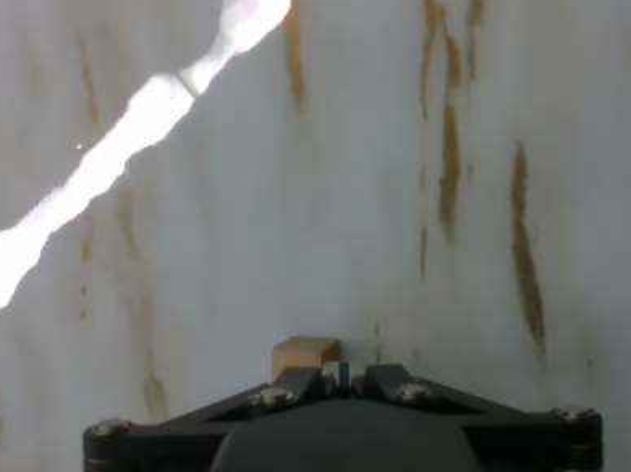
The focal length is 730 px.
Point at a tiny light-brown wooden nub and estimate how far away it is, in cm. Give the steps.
Location: (303, 351)
Endpoints: (273, 360), (339, 344)
Span in pixels = √((339 − 273)² + (360 − 344)²) = 68 px
Real span ≈ 2.5 cm
Depth = focal length × real span / span in pixels = 730 × 2.5 / 68 = 26.8 cm
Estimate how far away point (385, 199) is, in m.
0.270
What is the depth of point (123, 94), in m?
0.305
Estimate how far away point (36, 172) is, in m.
0.318
